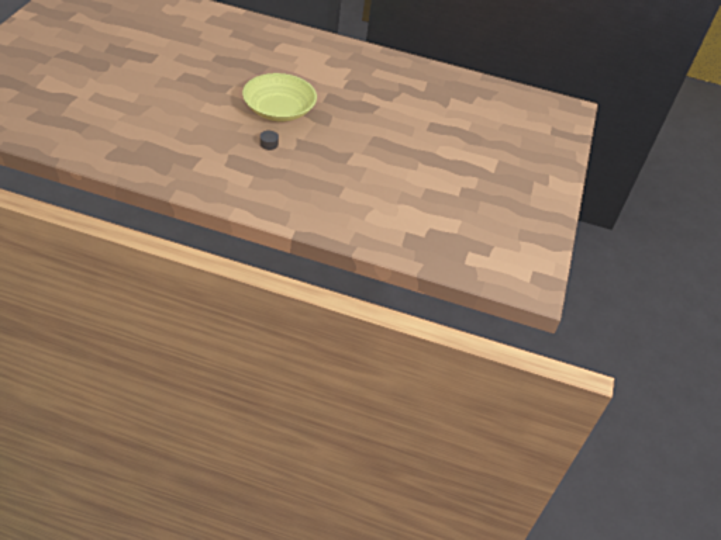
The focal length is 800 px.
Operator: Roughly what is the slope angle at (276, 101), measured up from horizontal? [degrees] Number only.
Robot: 2
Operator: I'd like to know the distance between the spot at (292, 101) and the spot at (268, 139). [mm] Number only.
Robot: 117
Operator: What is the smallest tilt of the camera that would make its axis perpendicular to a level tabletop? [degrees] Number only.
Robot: 43
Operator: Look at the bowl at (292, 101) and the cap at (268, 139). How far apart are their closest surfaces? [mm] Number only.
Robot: 21
